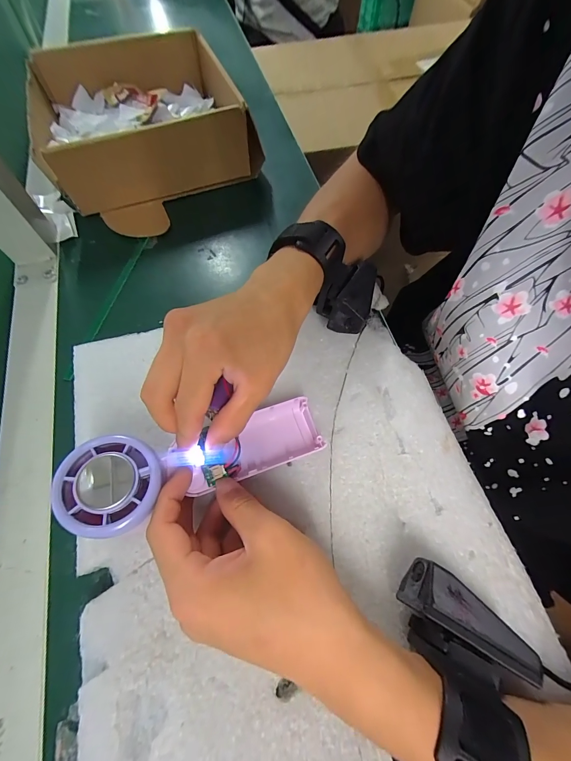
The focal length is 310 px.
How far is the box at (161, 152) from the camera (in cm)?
37.6
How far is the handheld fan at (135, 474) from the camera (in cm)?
20.8
